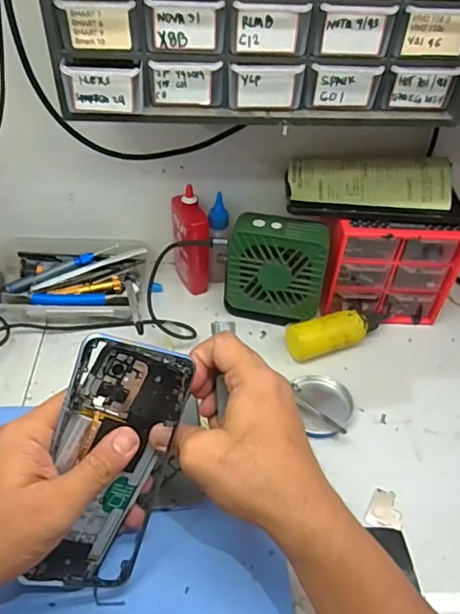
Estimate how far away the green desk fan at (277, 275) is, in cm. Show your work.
Opposite edges: (276, 215), (276, 323)
True size ~ 11.3 cm
Size in the image = 323 - 215 = 108 px
Focal length ~ 500 px
Depth = focal length * true size / size in the image = 500 * 11.3 / 108 = 52.3 cm
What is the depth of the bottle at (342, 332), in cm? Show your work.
Opposite edges: (286, 346), (387, 317)
True size ~ 11.0 cm
Size in the image = sqrt((387 - 286)**2 + (346 - 317)**2) = 105 px
Depth = focal length * true size / size in the image = 500 * 11.0 / 105 = 52.4 cm
